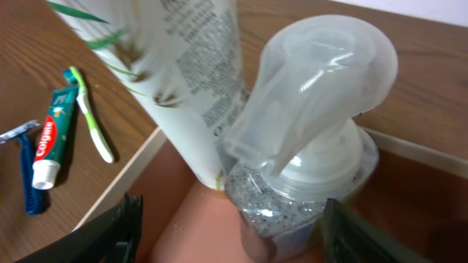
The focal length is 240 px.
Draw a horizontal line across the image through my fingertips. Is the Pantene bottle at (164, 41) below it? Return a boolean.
False.
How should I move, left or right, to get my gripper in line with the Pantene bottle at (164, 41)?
To grasp the Pantene bottle at (164, 41), the jaws have to slide left.
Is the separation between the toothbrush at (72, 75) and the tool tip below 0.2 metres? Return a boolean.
False
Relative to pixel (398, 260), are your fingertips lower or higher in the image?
The fingertips are higher in the image.
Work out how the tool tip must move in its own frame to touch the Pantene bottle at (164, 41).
The fingertips will meet the Pantene bottle at (164, 41) after a gripper-frame move of 0.023 metres left, 0.065 metres up and 0.014 metres forward.
